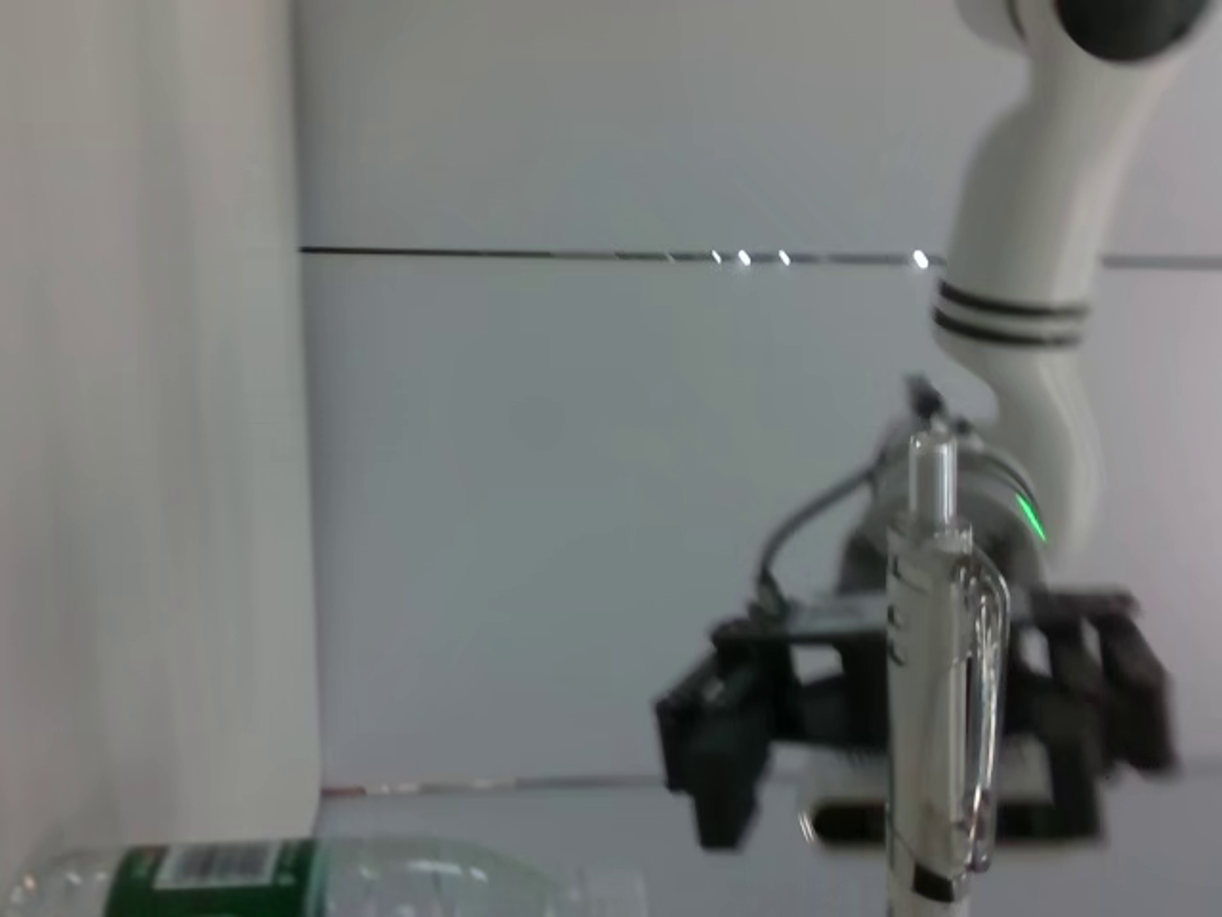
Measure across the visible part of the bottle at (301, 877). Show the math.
Actual size ≈ 17.3 cm
Endpoints: (20, 877), (638, 877)
Apparent size = 638 − 20 = 618 px
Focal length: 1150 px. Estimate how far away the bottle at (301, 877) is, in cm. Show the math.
Distance from the camera = focal length × actual size / apparent size = 1150 × 17.3 / 618 = 32.2 cm
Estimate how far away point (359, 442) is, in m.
0.817
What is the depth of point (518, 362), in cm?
81.0
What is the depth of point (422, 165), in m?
0.767
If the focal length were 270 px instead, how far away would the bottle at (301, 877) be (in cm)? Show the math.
Distance from the camera = focal length × actual size / apparent size = 270 × 17.3 / 618 = 7.6 cm
